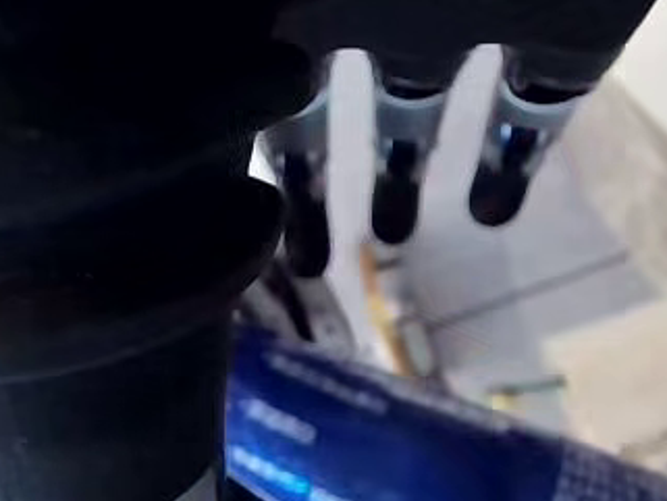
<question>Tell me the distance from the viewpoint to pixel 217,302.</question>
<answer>About 6.3 centimeters from the camera.</answer>
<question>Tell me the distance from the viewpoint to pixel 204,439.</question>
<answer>Around 7.6 centimeters.</answer>
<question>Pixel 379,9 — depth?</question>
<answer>6.8 centimeters.</answer>
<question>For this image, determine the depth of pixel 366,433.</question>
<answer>Its depth is about 11.9 centimeters.</answer>
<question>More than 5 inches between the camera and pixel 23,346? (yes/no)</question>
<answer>no</answer>
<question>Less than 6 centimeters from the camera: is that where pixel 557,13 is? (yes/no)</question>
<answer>no</answer>
